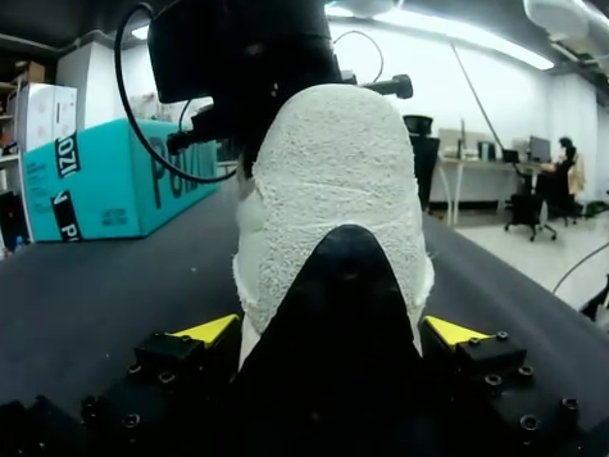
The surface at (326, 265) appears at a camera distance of 8.1 centimeters.
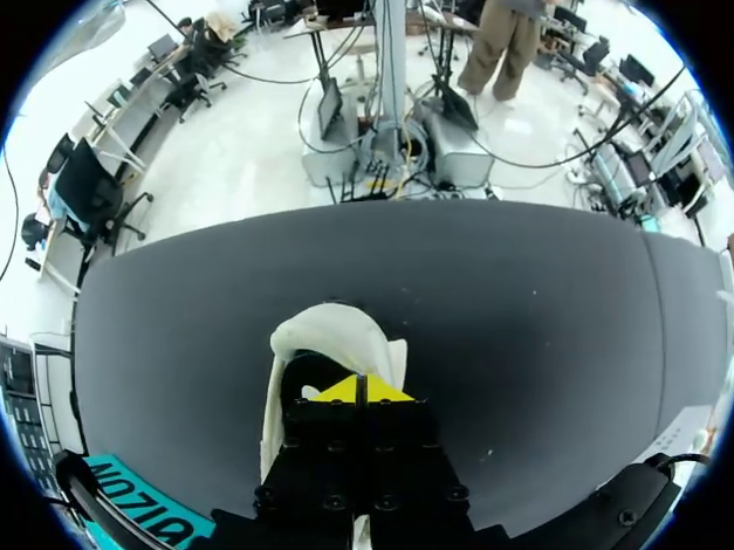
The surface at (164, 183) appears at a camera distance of 144.1 centimeters.
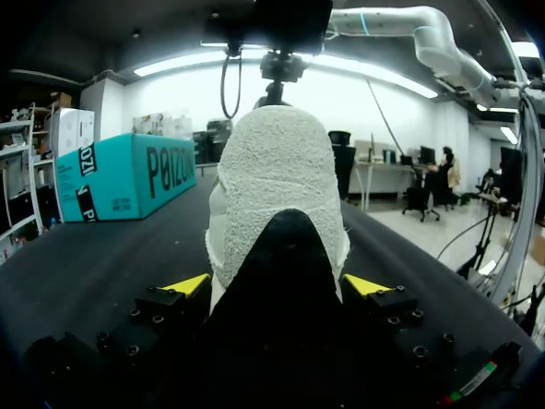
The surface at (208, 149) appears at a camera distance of 261.3 centimeters.
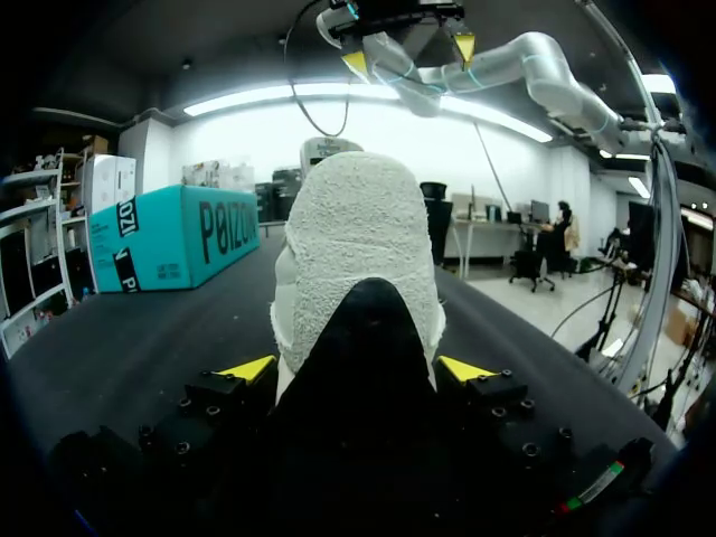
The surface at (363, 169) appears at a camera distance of 9.6 centimeters.
